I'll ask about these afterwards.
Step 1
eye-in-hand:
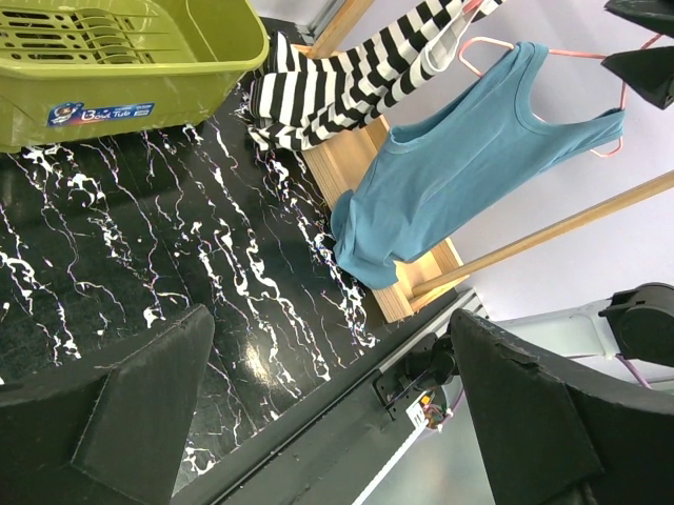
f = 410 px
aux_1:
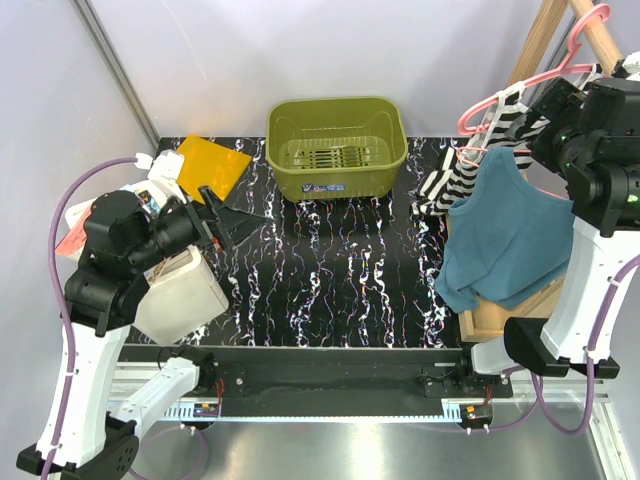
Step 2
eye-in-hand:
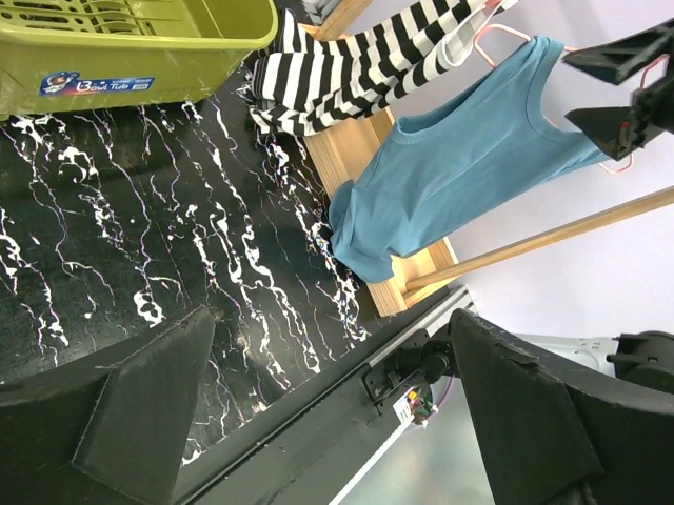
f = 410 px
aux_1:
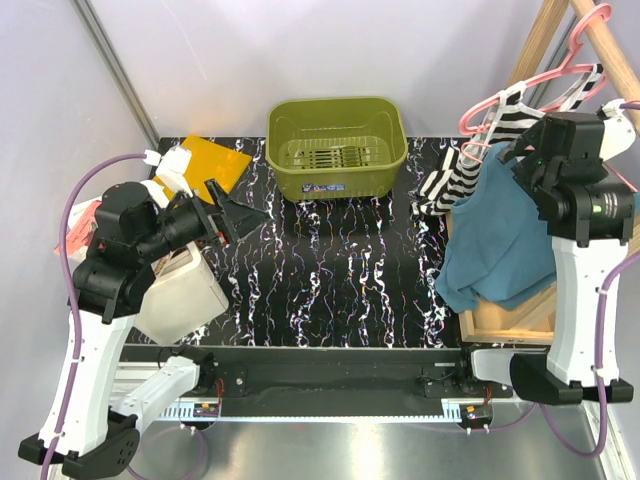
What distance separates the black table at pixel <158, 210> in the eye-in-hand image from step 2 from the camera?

20.9 inches

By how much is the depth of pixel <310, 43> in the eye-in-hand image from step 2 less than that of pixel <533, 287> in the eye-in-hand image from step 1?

4.6 inches

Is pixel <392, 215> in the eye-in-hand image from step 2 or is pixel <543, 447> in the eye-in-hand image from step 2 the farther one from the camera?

pixel <392, 215> in the eye-in-hand image from step 2

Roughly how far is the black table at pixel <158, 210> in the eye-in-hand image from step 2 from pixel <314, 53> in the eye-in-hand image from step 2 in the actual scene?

17.1 inches

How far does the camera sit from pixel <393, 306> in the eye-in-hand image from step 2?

28.9 inches

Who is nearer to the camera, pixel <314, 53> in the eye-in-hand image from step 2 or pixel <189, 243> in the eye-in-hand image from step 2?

pixel <189, 243> in the eye-in-hand image from step 2

